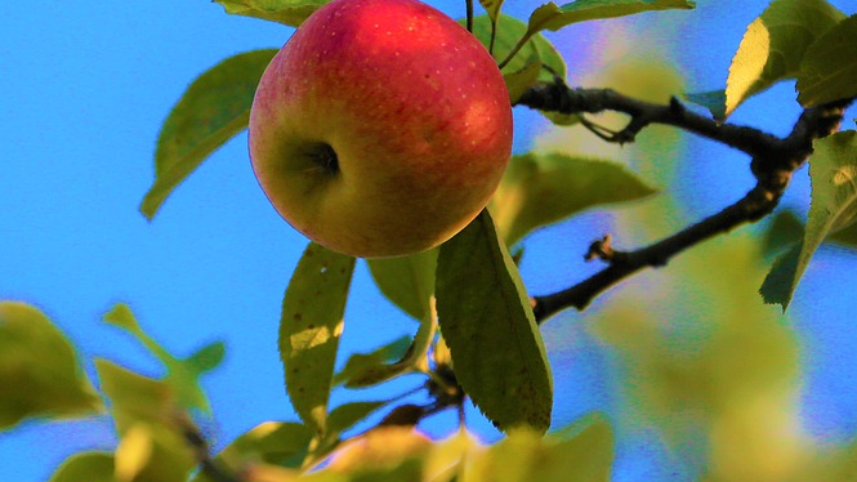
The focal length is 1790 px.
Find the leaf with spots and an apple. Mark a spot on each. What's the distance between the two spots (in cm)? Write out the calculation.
Leaf with spots: pixel (492, 329), depth ≈ 50.9 cm
Apple: pixel (380, 126), depth ≈ 48.7 cm
Difference across the image ≈ 6.6 cm
Depth difference = 50.9 - 48.7 = 2.2 cm
Total distance = sqrt(difference across the image^2 + depth difference^2) = sqrt(6.6^2 + 2.2^2) = 7.0 cm
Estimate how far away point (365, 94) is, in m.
0.484
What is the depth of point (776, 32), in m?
0.523
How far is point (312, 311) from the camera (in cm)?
53.6
